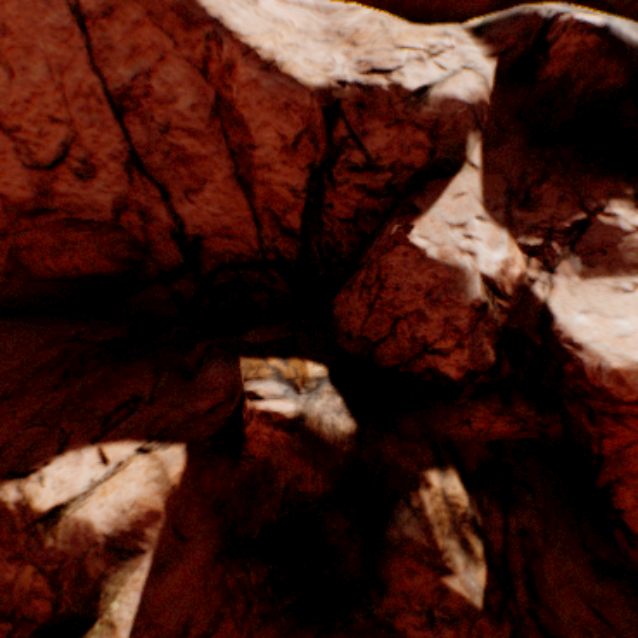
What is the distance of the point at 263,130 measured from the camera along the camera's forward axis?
1773 cm

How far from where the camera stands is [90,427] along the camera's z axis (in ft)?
48.3

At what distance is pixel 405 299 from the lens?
15291 mm

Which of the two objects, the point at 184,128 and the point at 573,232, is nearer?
the point at 573,232

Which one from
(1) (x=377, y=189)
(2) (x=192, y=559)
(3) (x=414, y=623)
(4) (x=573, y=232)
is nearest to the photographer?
(3) (x=414, y=623)

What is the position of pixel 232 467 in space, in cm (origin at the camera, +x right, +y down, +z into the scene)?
(-232, 402, 1469)

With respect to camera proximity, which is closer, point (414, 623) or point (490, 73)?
point (414, 623)

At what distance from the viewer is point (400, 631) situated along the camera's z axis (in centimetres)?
1219

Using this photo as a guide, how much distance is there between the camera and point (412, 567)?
1239 centimetres

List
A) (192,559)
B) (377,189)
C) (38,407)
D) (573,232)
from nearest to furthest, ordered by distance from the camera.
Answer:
(192,559) < (38,407) < (573,232) < (377,189)

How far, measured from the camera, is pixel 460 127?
17.2m

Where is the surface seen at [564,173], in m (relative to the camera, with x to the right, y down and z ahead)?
(7.74, -4.53, 17.63)

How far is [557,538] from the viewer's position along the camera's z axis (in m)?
13.8

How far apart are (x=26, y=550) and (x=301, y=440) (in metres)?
6.99

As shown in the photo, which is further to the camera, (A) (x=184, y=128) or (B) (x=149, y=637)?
(A) (x=184, y=128)

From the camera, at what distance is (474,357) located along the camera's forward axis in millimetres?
14486

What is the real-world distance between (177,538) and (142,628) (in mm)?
2115

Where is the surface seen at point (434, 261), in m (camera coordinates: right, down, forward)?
(3.11, -1.50, 14.93)

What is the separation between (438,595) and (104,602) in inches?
302

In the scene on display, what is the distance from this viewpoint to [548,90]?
19.2 metres

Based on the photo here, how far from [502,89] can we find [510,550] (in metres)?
15.1

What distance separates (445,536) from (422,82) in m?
13.5

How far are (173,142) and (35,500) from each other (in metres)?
11.8
